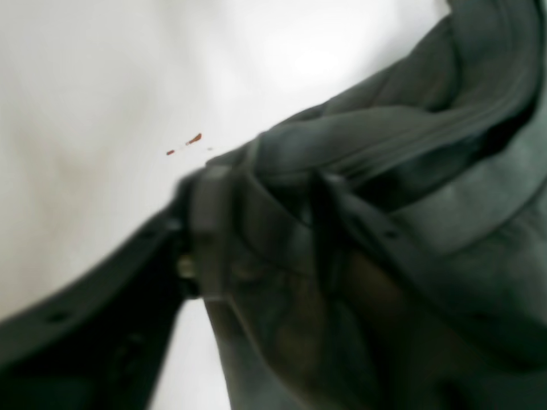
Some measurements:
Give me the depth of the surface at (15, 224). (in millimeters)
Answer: 190 mm
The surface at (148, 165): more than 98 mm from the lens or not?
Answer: Yes
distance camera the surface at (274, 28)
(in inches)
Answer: 7.4 in
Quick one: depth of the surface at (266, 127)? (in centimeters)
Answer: 17.5 cm
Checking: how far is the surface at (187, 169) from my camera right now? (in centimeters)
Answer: 17.7 cm
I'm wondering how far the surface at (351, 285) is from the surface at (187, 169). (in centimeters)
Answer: 12.4 cm
